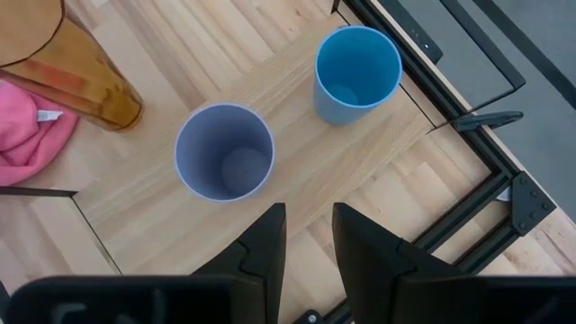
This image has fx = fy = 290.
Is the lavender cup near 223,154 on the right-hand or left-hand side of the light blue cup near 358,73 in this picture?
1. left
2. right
1
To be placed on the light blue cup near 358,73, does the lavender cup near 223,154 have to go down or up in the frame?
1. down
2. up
2
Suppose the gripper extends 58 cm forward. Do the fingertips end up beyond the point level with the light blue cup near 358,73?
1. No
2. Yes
2
